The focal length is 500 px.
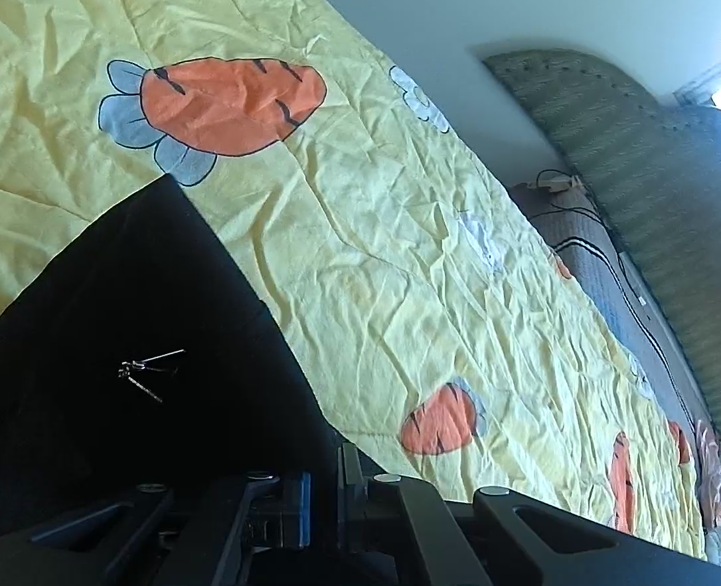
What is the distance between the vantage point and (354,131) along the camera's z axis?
0.426 m

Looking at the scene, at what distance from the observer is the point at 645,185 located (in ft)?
4.082

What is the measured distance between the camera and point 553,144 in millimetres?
1285

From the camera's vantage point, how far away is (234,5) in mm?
391

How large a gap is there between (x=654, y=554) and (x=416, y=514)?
1.73 inches

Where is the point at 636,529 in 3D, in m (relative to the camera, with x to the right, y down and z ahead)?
(0.366, 0.294, 0.517)

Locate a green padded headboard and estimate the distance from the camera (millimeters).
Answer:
(695, 225), 1254 millimeters

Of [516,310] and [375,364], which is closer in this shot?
[375,364]

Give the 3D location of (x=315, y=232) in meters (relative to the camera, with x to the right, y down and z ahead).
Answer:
(-0.029, -0.039, 0.318)

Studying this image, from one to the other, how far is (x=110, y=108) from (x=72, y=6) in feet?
0.335

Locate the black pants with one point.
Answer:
[78, 371]

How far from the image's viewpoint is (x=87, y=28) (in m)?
0.249

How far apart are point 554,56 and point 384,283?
3.660 feet

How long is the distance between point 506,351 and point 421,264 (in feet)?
0.393

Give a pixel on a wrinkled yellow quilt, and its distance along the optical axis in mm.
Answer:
(396, 266), 375 mm

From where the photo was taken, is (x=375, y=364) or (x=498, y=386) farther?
(x=498, y=386)

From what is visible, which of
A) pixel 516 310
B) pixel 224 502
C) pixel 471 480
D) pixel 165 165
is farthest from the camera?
pixel 516 310

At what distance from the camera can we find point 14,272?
16.9 centimetres

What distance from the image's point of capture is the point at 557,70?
1145 mm

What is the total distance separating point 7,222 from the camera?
174 millimetres
